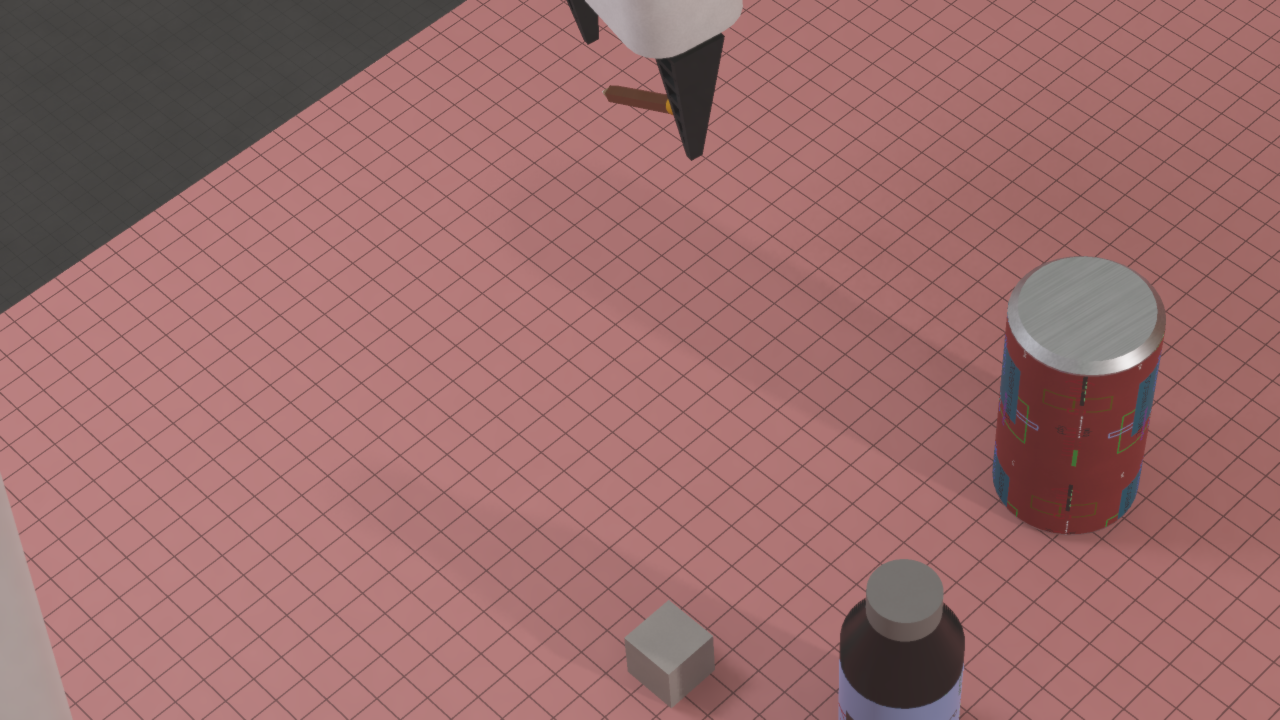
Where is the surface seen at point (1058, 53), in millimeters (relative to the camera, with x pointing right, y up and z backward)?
(222, 162, -1310)

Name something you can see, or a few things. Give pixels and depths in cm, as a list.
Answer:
- pencil (638,98): 107.7 cm
- bottle (901,649): 96.6 cm

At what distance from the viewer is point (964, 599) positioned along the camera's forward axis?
1.095m

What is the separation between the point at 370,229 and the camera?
4.121 ft

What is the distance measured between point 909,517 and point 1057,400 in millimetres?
115

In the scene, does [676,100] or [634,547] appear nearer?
[676,100]

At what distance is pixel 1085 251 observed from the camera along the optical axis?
4.005 ft

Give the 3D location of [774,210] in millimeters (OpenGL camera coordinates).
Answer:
(68, 76, -1249)

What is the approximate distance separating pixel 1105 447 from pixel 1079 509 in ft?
0.144

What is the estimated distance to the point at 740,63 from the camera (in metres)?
1.319

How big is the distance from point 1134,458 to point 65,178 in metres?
1.421

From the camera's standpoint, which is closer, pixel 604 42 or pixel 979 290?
pixel 979 290

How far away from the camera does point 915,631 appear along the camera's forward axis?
95.8 cm

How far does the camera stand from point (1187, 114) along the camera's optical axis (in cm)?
127.7

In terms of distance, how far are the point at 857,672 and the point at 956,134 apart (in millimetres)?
390

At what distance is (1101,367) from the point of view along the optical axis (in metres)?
1.020

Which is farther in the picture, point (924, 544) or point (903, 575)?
point (924, 544)

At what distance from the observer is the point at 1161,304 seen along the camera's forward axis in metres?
1.041
